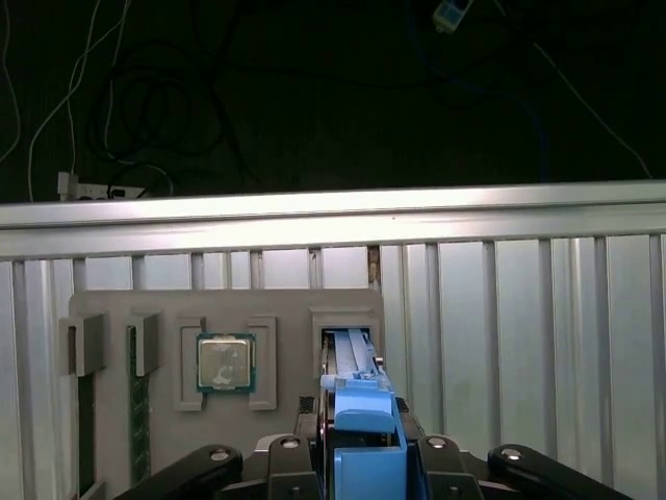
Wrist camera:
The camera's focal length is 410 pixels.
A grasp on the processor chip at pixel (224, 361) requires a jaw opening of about 3.6 cm.
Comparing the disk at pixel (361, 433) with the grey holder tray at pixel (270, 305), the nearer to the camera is the disk.
